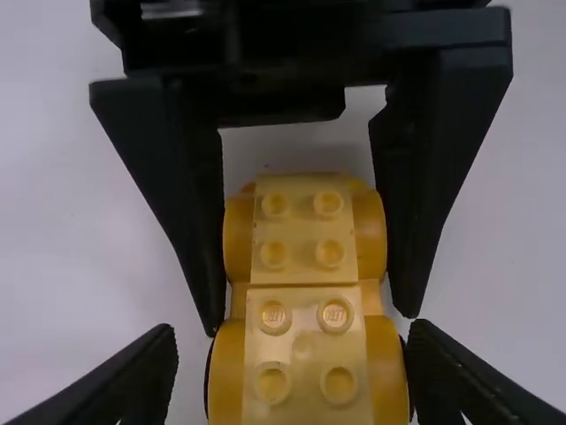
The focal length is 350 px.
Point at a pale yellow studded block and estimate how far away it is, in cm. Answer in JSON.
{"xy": [303, 241], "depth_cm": 10.5}
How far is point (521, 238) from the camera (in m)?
0.142
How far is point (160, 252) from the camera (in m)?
0.149
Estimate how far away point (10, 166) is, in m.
0.175
